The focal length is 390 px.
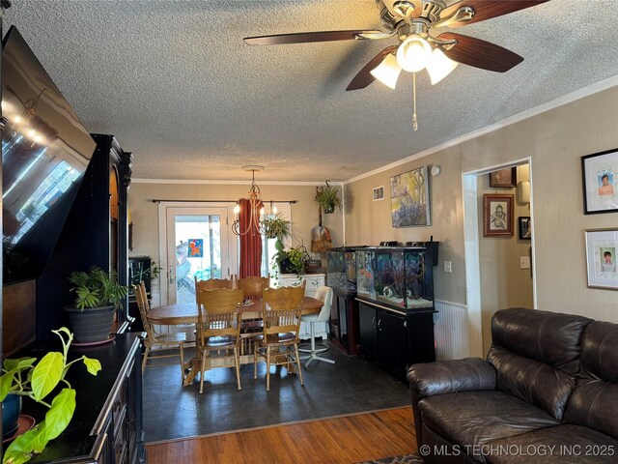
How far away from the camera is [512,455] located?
184 cm

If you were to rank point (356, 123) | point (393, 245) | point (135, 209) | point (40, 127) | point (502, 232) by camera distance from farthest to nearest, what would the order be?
point (135, 209) → point (393, 245) → point (502, 232) → point (356, 123) → point (40, 127)

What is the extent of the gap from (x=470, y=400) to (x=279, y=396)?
6.21ft

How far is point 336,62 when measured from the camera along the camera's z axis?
85.1 inches

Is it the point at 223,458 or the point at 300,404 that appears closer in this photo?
the point at 223,458

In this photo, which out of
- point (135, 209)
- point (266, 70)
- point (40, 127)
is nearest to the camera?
point (40, 127)

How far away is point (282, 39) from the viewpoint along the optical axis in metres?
1.45

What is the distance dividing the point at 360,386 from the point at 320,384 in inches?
16.3

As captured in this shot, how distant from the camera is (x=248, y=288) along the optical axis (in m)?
5.23

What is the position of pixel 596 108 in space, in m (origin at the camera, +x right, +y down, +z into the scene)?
(1.93, -0.83, 2.61)

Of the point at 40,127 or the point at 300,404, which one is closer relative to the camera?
the point at 40,127

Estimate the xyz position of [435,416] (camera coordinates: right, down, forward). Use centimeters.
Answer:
(76, 110, 234)

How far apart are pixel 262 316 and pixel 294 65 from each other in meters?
2.68

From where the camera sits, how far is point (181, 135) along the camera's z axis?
3.53 metres

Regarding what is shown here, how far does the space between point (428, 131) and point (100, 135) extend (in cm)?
273

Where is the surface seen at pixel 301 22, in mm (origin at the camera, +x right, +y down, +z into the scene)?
(-33, -952, 1774)

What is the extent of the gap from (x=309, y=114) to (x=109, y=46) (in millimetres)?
1485

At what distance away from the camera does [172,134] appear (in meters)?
3.49

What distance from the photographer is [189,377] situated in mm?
4020

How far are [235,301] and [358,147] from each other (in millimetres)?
2054

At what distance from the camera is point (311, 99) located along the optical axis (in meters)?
2.71

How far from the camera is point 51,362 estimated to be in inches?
36.5
